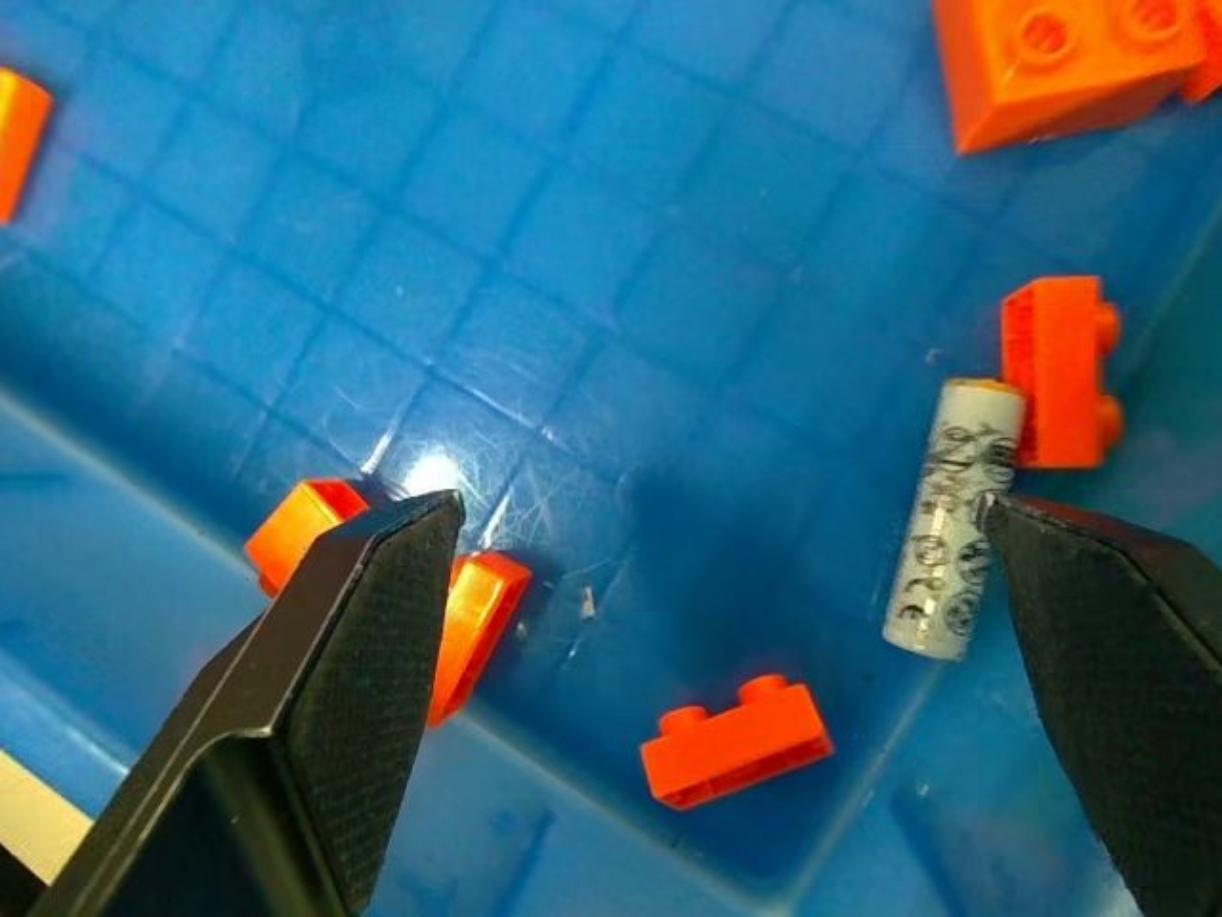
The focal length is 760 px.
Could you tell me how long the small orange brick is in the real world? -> I'd guess 32 millimetres.
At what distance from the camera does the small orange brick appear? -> Estimated at 123 millimetres.
